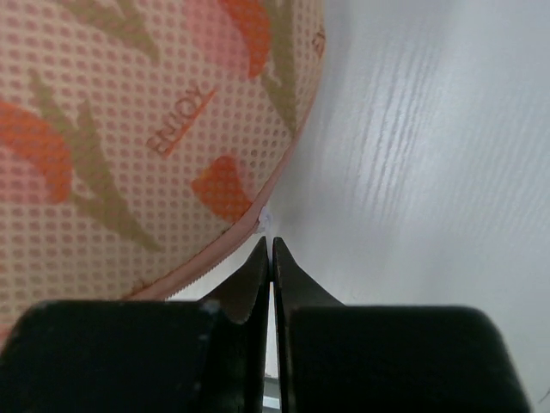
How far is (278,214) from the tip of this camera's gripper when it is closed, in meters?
0.01

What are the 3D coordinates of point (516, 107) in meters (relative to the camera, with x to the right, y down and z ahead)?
(0.093, -0.038, 0.129)

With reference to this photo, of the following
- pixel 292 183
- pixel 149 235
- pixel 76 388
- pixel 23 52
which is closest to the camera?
pixel 76 388

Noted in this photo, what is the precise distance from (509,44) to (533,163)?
0.160ft

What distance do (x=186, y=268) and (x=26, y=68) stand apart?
0.214ft

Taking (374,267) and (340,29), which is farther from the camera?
(374,267)

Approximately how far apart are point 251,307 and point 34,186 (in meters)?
0.06

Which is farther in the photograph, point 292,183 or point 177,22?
point 292,183

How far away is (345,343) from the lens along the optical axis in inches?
1.22

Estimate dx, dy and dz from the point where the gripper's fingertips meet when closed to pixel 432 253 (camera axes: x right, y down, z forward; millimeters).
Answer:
(75, 4, 6)

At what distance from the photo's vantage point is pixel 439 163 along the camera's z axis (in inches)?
5.46

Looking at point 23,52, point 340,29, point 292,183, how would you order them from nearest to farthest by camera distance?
point 23,52 < point 340,29 < point 292,183

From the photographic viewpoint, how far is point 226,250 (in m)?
0.11

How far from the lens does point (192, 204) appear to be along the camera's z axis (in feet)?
0.34

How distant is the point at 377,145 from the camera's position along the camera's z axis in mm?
138

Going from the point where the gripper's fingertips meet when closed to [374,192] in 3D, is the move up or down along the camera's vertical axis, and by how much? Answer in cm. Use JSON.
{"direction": "up", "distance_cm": 2.4}

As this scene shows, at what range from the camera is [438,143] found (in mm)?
136

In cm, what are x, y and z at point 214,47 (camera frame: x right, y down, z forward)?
(-1.7, -4.3, 9.2)

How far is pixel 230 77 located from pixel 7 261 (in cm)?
7.5

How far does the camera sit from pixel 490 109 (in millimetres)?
130

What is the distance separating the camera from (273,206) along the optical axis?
15.1 centimetres

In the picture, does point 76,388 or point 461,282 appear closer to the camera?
point 76,388

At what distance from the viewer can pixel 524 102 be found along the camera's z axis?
0.13 meters

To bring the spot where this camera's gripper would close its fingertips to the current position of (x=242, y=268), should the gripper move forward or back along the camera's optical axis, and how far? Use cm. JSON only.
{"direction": "back", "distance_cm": 4.2}

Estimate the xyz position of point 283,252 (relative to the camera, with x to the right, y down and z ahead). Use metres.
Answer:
(0.003, 0.017, 0.125)

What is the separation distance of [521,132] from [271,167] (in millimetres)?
101

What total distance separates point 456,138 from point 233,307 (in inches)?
4.44
